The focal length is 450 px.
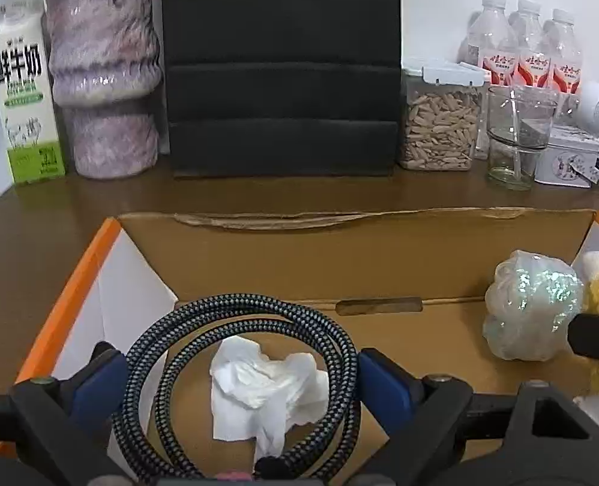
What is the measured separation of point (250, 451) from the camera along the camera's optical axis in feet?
0.619

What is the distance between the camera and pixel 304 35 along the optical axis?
1.400ft

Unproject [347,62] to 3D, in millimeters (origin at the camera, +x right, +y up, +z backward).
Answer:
(54, 188, -441)

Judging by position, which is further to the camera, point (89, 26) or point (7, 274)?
point (89, 26)

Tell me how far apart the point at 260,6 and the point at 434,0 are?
251mm

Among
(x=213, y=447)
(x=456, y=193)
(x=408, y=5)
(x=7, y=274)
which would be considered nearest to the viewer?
(x=213, y=447)

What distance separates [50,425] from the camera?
7.0 cm

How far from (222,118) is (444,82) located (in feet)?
0.804

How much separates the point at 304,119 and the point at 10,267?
1.067ft

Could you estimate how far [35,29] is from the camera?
0.407m

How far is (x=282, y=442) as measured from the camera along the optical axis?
0.177 metres

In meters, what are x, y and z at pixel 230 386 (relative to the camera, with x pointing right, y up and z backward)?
(-0.032, -0.069, -0.205)

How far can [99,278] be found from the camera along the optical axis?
202mm

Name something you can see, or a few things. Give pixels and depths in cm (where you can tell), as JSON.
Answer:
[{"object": "seed jar", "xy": [438, 120], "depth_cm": 48.1}, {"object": "coiled black braided cable", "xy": [150, 355]}, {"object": "black paper bag", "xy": [282, 31], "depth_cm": 42.4}, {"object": "glass", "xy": [517, 132]}, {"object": "crumpled white tissue", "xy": [263, 396], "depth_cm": 19.6}, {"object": "milk carton", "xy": [24, 97], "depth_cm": 43.6}]

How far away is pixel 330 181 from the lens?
48.1cm

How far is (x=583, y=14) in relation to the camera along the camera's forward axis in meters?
0.510

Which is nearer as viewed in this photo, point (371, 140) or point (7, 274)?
point (7, 274)

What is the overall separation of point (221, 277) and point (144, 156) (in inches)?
11.44
